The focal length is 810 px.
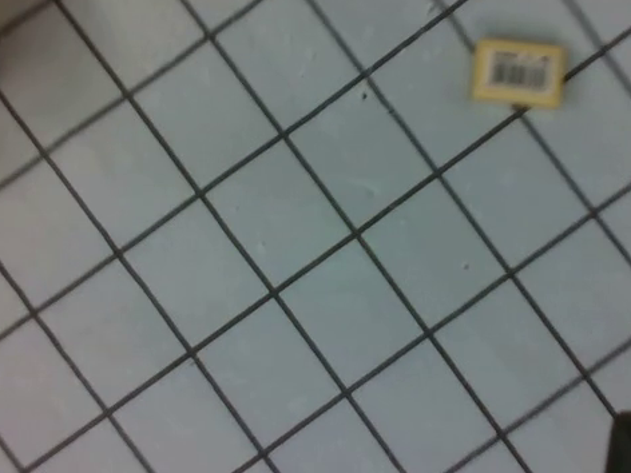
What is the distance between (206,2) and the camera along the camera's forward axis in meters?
0.329

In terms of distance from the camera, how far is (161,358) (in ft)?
1.074

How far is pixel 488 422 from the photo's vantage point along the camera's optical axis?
12.66 inches

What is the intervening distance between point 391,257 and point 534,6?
0.381 feet

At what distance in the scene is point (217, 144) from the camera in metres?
0.328

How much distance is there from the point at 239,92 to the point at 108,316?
104 mm

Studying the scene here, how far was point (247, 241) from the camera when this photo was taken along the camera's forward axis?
1.072 ft

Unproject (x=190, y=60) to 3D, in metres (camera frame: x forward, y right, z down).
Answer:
(0.328, -0.050, -0.070)

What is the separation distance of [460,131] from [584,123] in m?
0.050

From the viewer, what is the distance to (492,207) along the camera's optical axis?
324 mm

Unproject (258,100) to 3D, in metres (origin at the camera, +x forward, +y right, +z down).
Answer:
(0.328, -0.023, -0.054)

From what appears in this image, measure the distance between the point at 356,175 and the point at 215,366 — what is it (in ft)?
0.313

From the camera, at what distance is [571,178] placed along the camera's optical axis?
324 millimetres

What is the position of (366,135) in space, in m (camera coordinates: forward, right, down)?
(0.327, 0.021, -0.041)

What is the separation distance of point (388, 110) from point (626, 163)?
98 mm

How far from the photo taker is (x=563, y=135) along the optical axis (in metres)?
0.325

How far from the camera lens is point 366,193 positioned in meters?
0.326

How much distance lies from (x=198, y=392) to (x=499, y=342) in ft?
0.402
